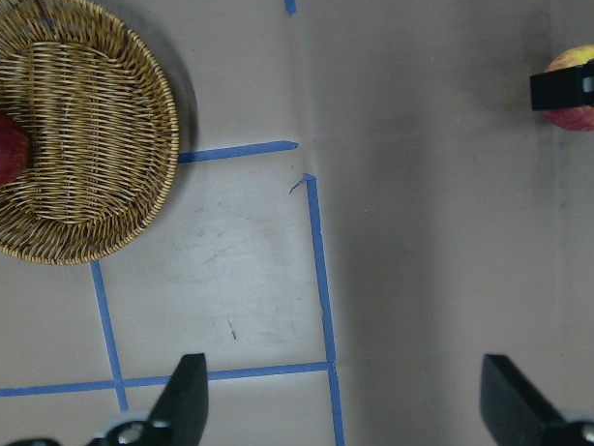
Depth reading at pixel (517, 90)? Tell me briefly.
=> The distance between the lens and pixel (517, 90) is 41.6 centimetres.
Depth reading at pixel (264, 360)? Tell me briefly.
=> The distance between the lens and pixel (264, 360) is 48.2 centimetres.
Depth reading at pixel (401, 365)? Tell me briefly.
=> The distance between the lens and pixel (401, 365) is 47.3 centimetres.
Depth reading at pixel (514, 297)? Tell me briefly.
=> The distance between the lens and pixel (514, 297) is 45.4 centimetres.
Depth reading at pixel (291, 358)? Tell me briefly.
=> The distance between the lens and pixel (291, 358) is 47.9 centimetres.
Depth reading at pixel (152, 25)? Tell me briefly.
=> The distance between the lens and pixel (152, 25) is 42.5 centimetres.
